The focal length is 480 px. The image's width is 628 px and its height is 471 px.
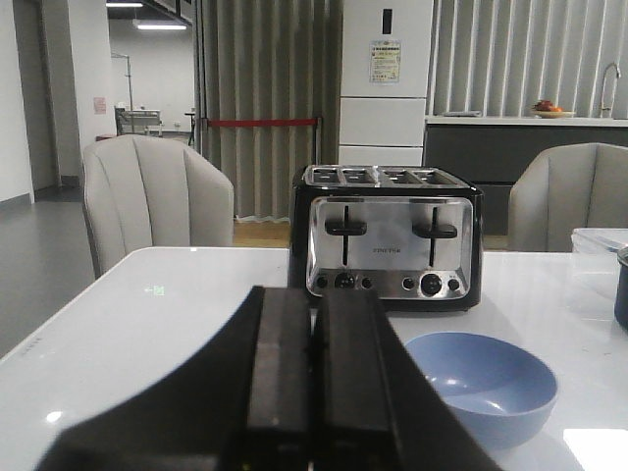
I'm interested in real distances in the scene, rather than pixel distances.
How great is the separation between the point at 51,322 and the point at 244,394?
25.22 inches

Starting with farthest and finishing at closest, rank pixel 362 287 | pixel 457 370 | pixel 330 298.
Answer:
pixel 362 287
pixel 457 370
pixel 330 298

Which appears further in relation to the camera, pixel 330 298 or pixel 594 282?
pixel 594 282

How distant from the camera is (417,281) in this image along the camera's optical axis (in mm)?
641

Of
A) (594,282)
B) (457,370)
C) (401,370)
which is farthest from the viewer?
(594,282)

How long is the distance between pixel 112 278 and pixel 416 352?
522 millimetres

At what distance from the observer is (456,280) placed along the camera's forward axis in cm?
64.5

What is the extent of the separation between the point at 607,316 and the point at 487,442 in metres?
0.397

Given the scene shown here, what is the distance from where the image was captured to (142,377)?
1.629 ft

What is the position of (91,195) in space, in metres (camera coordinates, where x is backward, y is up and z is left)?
(-1.353, 0.050, 0.623)

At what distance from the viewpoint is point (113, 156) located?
1468 mm

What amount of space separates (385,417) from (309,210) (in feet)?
1.821

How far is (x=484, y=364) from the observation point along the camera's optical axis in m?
0.473

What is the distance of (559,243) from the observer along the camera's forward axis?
1.774 metres

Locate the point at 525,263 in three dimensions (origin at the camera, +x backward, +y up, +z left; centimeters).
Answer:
(-87.4, -9.0, -38.0)

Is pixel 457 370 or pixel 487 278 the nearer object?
pixel 457 370

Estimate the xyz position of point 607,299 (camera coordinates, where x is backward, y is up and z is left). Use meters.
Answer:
(-0.719, -0.127, -0.434)

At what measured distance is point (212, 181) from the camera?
1599mm

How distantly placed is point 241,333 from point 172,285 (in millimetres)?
694

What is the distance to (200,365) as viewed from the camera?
81 mm

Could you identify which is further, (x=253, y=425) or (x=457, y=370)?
(x=457, y=370)

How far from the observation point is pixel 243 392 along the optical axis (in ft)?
0.244

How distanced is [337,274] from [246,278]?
0.658 ft
